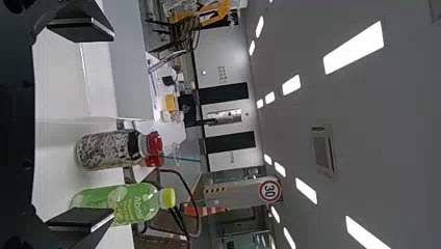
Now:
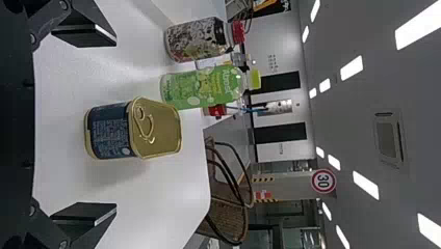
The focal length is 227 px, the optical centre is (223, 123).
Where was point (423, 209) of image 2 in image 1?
[349, 212]
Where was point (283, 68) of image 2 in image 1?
[232, 79]
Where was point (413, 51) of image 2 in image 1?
[339, 77]
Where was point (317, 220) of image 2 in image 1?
[267, 223]
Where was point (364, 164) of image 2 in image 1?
[305, 172]
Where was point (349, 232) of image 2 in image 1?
[295, 233]
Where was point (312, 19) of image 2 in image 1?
[257, 35]
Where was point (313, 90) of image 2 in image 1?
[260, 101]
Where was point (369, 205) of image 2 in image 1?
[310, 209]
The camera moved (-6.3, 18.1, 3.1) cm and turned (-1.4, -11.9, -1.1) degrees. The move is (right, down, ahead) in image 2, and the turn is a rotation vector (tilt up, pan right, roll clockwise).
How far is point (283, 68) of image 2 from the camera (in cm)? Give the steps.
Same point in image 1: (232, 79)
Lens distortion: small
Without the rotation = (232, 79) rotated by (1.4, 11.9, 1.1) degrees = (281, 72)
Disparity in y = 72 - 68 = 4 px, too small to triangulate
Depth ≈ 842.4 cm
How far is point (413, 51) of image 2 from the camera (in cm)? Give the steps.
Same point in image 1: (339, 77)
Lens distortion: small
Without the rotation = (339, 77) rotated by (1.4, 11.9, 1.1) degrees = (409, 67)
Disparity in y = 67 - 51 = 16 px
Pixels from centre = 67 - 123 = -56 px
Depth = (focal length × move down - pixels from centre × move ahead) / disparity = (227 × 18.1 - (-56) × 3.1) / 16 = (4108.7 - (-173.6)) / 16 = 4282.3 / 16 = 267.6 cm
